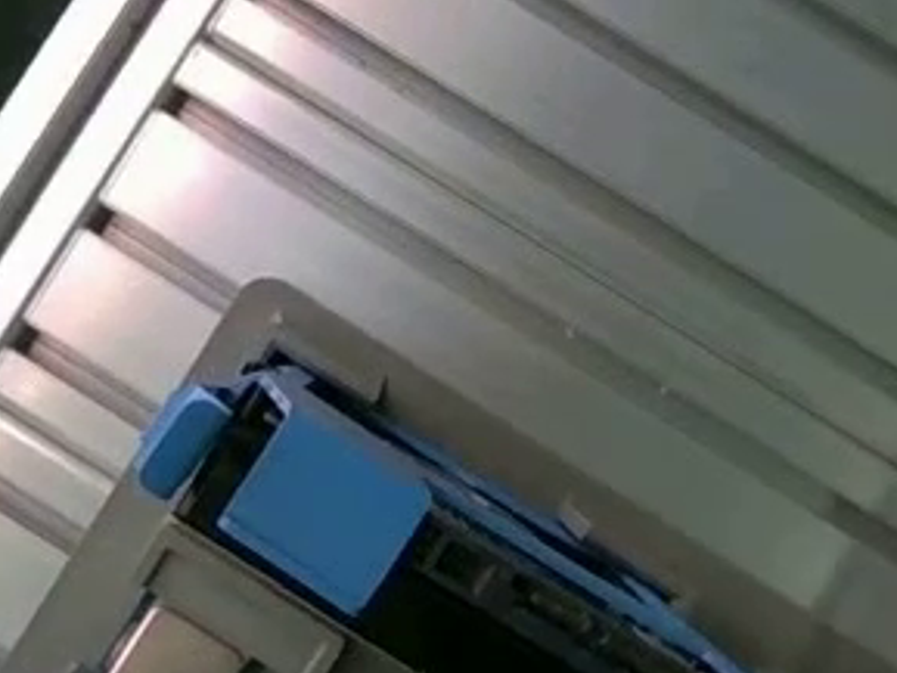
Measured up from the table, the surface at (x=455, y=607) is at 0.154 metres.
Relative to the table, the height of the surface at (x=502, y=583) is 0.154 metres.
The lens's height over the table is 0.346 metres.
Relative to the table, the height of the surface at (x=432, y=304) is 0.000 metres.
